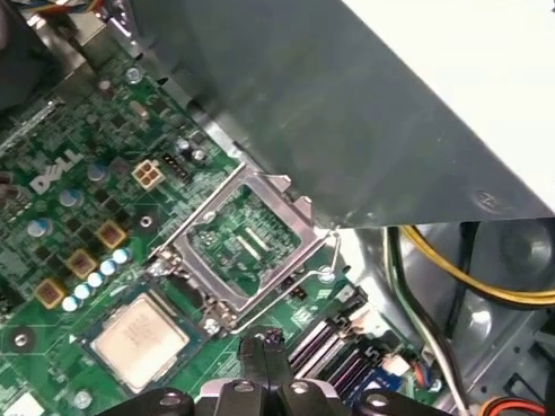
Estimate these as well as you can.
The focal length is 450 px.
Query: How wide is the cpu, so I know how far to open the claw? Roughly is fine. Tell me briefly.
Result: The cpu: about 34 millimeters.
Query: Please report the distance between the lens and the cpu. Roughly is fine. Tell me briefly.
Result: It's 196 millimeters away.
